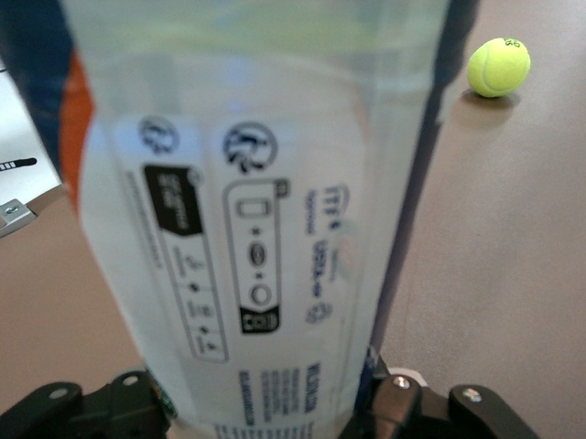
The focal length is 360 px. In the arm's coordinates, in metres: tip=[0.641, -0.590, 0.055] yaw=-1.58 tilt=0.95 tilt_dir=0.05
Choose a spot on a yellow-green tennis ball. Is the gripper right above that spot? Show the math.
Yellow-green tennis ball: pixel (499, 66)
Spot straight below the gripper: (287, 406)
Gap right in the picture: about 0.244 m
Gap up in the picture: about 0.332 m
Picture right, in the arm's axes = (cos(yaw), sin(yaw)) = (cos(-1.58), sin(-1.58)) = (-0.009, -1.000)
Picture up, in the arm's axes = (-sin(yaw), cos(yaw)) = (1.000, -0.009)
Move = gap right * picture right + gap up * picture up = 0.244 * (-0.009, -1.000) + 0.332 * (1.000, -0.009) = (0.330, -0.247) m
Target = tip + move = (0.641, -0.590) + (0.330, -0.247) = (0.971, -0.837) m
Length of the move = sqrt(0.330^2 + (-0.247)^2) = 0.412 m
Lined up (within 0.02 m)? 0.412 >= 0.02, so no
